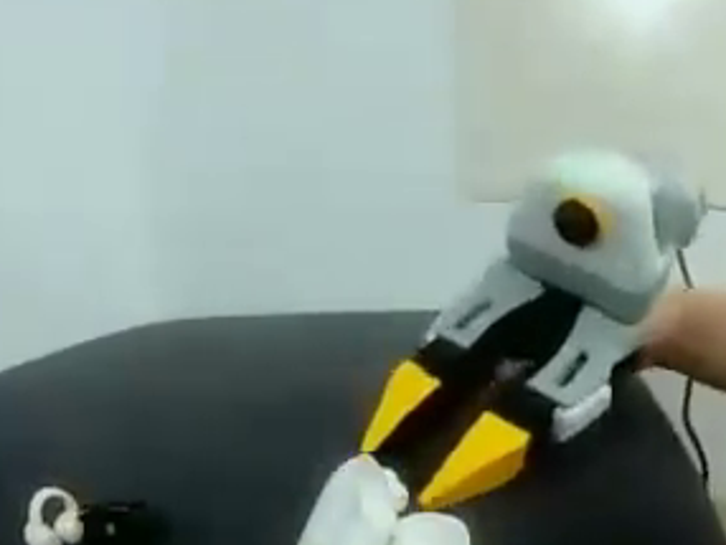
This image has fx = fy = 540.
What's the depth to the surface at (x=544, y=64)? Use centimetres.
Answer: ~64.4 centimetres
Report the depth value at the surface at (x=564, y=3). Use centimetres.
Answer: ~62.5 centimetres
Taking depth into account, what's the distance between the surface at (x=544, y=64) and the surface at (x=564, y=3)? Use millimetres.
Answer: ~98 millimetres
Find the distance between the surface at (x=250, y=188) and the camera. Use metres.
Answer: ~0.781 metres
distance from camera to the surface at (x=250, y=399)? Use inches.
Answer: ~14.1 inches
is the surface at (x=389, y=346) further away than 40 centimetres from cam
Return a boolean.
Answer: true
